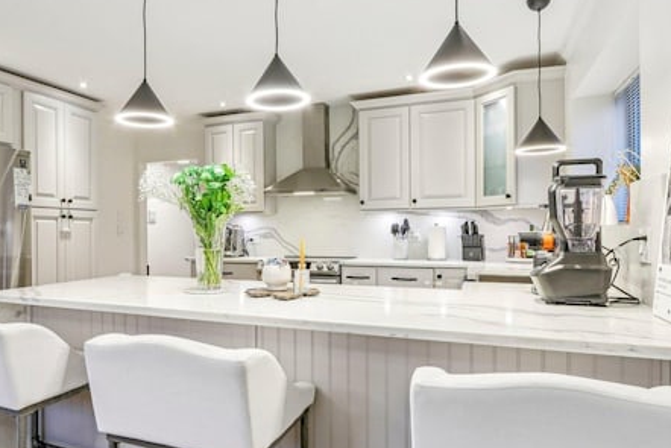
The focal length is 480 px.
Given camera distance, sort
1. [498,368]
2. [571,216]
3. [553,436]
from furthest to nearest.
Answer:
[571,216], [498,368], [553,436]

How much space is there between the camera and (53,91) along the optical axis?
12.4 feet

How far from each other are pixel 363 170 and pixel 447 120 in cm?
81

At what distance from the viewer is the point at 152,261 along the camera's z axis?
513 centimetres

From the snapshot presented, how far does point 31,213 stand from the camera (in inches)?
138

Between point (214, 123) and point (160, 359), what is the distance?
3982mm

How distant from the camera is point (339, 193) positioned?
450cm

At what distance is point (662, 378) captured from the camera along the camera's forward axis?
1.34 meters

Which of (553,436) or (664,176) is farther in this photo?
(664,176)

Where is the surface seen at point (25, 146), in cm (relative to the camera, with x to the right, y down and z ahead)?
(-243, -61, 352)

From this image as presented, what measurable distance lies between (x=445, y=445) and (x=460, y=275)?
9.41ft

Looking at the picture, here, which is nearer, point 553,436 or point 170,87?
point 553,436

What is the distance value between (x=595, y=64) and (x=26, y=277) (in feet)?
12.9

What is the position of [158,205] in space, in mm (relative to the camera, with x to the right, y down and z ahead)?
(-1969, -202, 5139)

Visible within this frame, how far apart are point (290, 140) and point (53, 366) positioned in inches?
143

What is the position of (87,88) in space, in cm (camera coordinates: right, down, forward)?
(-214, -116, 394)

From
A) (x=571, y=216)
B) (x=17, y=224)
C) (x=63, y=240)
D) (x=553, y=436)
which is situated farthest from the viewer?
(x=63, y=240)

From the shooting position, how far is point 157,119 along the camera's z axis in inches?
90.7

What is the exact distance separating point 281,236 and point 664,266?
3798 mm

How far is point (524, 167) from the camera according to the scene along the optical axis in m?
3.83

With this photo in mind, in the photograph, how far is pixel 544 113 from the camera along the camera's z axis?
376 cm

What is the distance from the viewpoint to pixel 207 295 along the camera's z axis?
1.95m

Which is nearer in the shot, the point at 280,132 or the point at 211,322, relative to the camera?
the point at 211,322
